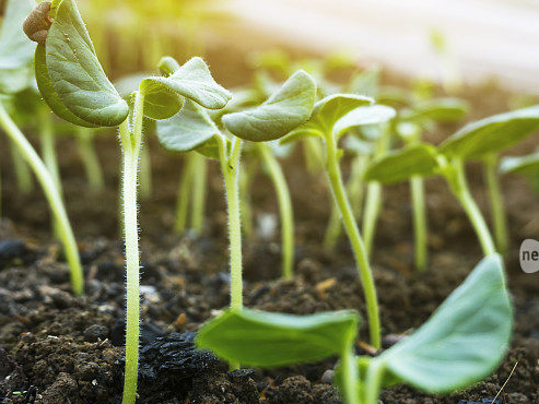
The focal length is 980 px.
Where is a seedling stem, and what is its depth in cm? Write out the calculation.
Position in the image: (353, 237)
Opposite edges: (327, 134), (377, 348)
Span in the image = sqrt((377 - 327)^2 + (348 - 134)^2) = 220 px
Physical span ≈ 5.2 cm
Depth = focal length * physical span / span in the image = 980 * 5.2 / 220 = 23.2 cm
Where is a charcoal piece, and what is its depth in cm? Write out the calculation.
Position in the image: (172, 363)
Opposite edges: (121, 365), (211, 352)
Span in the image = sqrt((211 - 121)^2 + (365 - 352)^2) = 91 px
Physical span ≈ 2.0 cm
Depth = focal length * physical span / span in the image = 980 * 2.0 / 91 = 21.5 cm
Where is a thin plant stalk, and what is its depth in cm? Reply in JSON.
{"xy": [131, 254], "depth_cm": 19.7}
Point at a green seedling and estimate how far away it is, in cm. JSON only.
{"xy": [106, 108], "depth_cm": 18.9}
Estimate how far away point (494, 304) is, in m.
0.162
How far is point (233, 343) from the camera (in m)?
0.166
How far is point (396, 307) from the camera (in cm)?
28.3
